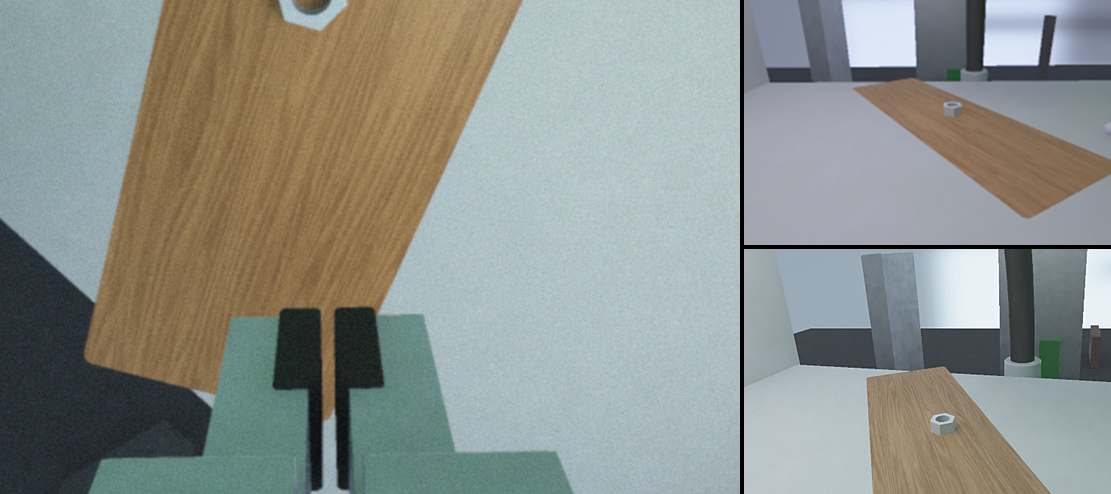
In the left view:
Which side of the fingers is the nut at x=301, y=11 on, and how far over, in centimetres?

Roughly 1.3 centimetres left for the nut at x=301, y=11.

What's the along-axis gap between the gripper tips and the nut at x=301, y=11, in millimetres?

Approximately 283 millimetres.

